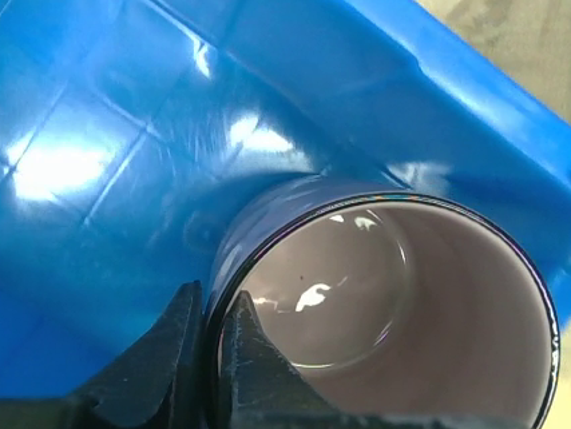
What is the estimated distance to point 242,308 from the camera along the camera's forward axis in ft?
0.39

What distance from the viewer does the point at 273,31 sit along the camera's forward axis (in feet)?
0.47

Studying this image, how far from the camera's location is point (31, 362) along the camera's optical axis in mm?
166

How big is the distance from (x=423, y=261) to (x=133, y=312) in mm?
115

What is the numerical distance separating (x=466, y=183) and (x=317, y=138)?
7.0cm

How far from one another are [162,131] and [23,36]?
0.06 meters

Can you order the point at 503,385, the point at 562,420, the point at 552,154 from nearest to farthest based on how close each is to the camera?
1. the point at 552,154
2. the point at 503,385
3. the point at 562,420

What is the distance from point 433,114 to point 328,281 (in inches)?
3.04

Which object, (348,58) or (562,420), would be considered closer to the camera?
(348,58)

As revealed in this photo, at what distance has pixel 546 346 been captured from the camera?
0.13 meters

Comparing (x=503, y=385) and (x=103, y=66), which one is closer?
(x=503, y=385)

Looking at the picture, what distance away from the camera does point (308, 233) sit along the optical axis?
17.8cm

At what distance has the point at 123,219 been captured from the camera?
0.668 feet

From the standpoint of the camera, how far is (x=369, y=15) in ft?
0.33

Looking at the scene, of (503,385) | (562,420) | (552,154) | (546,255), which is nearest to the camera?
(552,154)

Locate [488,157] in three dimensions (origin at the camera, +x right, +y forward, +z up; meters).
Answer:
(0.048, 0.127, 0.014)

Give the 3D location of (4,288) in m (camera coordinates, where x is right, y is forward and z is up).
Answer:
(-0.111, 0.197, -0.029)

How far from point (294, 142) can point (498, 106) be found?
0.11 meters

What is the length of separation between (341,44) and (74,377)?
0.460 ft

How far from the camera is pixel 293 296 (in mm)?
181

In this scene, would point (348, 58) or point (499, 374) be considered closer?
point (348, 58)

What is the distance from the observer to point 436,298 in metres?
0.17

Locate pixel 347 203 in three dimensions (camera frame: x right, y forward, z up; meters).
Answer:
(0.014, 0.119, 0.002)
